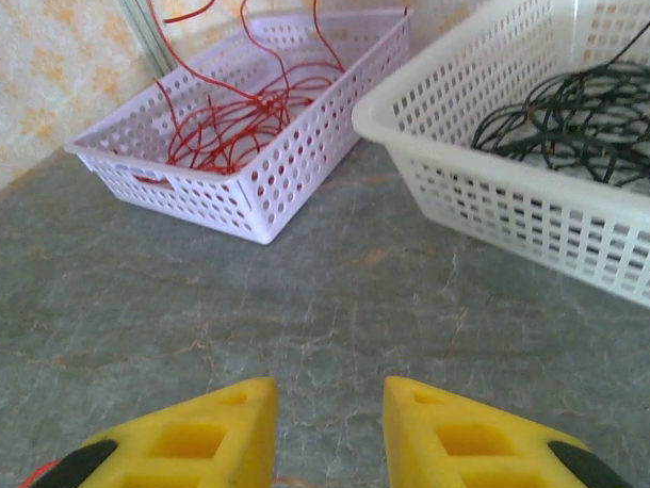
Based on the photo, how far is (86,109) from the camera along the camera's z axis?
721 millimetres

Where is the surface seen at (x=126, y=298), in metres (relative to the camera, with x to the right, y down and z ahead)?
(-0.175, 0.048, 0.366)

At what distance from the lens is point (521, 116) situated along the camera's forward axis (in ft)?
1.277

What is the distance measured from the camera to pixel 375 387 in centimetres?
25.5

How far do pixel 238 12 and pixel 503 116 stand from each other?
0.493 meters

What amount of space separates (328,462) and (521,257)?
19.0 cm

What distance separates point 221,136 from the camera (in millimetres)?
525

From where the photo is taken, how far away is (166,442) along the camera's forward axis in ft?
0.229

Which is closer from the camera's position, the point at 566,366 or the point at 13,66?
the point at 566,366

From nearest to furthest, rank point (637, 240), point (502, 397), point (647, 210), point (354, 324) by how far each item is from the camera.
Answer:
point (647, 210) < point (637, 240) < point (502, 397) < point (354, 324)

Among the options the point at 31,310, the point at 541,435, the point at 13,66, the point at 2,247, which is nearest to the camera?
the point at 541,435

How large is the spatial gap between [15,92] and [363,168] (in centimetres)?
57.3

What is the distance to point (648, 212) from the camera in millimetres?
169

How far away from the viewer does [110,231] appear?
1.471 ft

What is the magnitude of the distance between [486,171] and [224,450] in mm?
192

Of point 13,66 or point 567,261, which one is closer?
point 567,261

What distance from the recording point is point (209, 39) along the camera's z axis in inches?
28.91

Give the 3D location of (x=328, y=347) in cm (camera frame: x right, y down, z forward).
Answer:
(0.3, 7.0, 28.3)

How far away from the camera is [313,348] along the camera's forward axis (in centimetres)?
28.5

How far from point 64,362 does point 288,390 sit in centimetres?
19.4

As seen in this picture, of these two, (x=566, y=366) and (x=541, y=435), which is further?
(x=566, y=366)

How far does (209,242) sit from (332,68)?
0.325m

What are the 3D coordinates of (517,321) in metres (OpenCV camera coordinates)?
(0.122, 0.049, 0.263)
